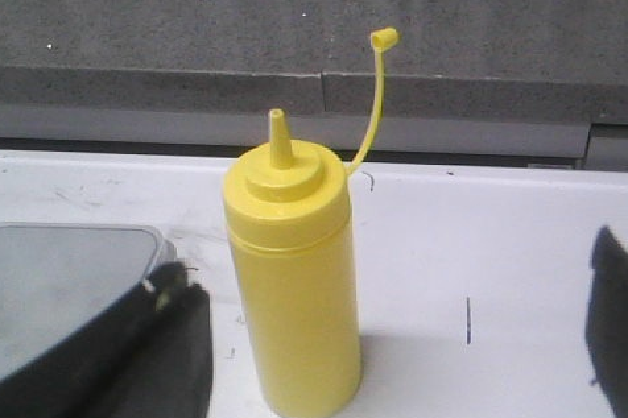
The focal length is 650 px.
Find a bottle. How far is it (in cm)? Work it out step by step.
Pixel: (286, 195)
Edge pixels: (224, 210), (351, 225)
Size in pixels = sqrt((351 - 224)^2 + (225 - 210)^2) = 128 px
Physical size: about 6.2 cm
Distance = focal length * physical size / size in pixels = 650 * 6.2 / 128 = 31.5 cm
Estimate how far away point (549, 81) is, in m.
0.511
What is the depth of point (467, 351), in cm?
42.0
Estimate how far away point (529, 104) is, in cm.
52.4
